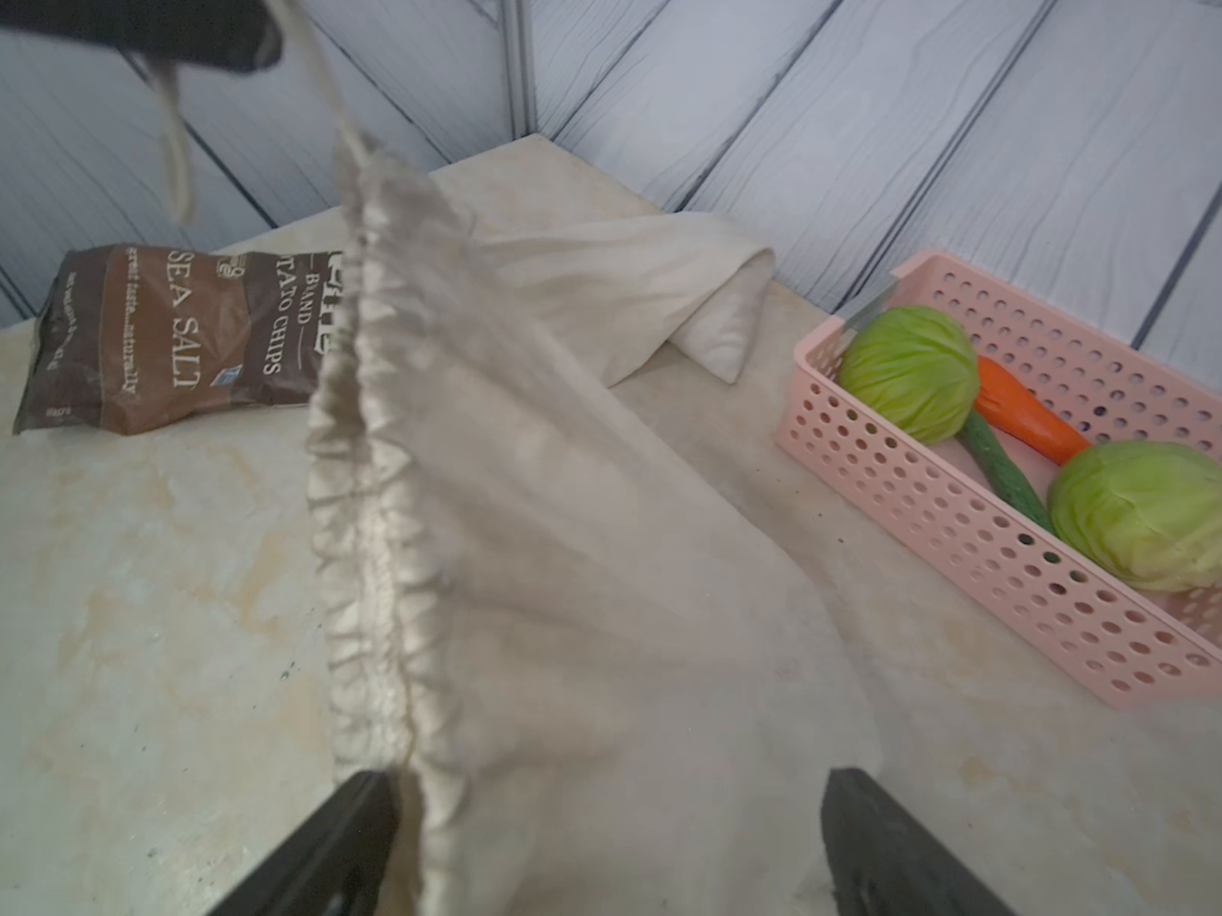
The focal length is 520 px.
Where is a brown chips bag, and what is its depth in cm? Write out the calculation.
Position in the image: (170, 337)
Opposite edges: (176, 421), (180, 250)
Span in pixels = sqrt((180 - 176)^2 + (421 - 250)^2) = 171 px
Actual span: about 13.7 cm
Depth = focal length * actual span / span in pixels = 520 * 13.7 / 171 = 41.7 cm
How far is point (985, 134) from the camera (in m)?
0.387
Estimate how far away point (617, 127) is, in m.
0.605
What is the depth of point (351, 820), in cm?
7.9
